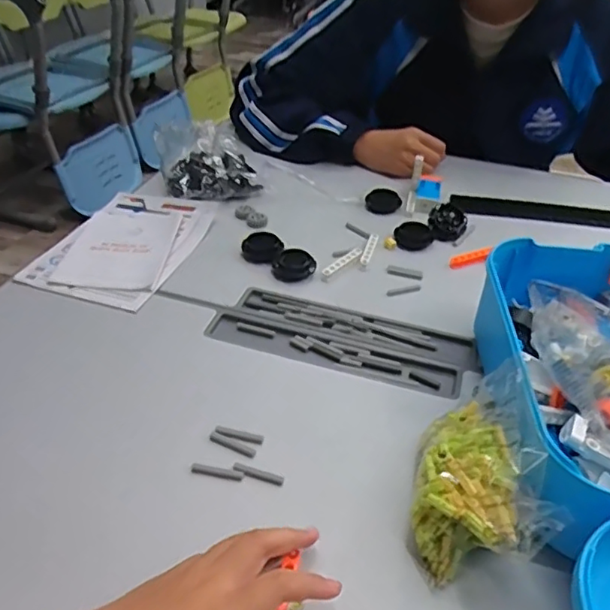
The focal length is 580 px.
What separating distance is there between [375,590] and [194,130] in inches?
24.99

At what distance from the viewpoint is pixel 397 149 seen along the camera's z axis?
2.644 feet

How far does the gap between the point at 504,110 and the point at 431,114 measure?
10.7 cm

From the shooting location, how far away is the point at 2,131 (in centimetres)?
172.0

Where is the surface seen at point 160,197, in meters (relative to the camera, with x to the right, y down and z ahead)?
(-0.181, -0.135, 0.722)

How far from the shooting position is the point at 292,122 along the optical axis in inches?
34.19

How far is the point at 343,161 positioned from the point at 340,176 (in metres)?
0.037

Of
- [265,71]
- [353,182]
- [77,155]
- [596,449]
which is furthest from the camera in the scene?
[77,155]

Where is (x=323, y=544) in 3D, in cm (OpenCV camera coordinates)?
(1.3, 16.3, 39.2)

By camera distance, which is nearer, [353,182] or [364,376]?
[364,376]

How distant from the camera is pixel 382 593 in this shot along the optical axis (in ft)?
1.221

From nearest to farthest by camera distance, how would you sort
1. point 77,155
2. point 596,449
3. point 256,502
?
point 596,449, point 256,502, point 77,155

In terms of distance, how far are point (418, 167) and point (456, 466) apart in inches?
18.36

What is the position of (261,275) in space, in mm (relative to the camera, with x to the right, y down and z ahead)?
(-47, -32, 620)

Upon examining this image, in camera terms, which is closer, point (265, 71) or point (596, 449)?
point (596, 449)

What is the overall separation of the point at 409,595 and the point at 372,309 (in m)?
0.286

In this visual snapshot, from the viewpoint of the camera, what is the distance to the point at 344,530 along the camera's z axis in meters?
0.406

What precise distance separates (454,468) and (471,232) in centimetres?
39.9

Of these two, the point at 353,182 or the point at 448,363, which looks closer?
the point at 448,363

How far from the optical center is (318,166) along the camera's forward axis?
0.809 meters

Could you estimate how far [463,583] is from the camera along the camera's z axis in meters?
0.374

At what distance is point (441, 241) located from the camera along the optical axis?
692 millimetres

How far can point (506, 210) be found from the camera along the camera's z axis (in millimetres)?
760
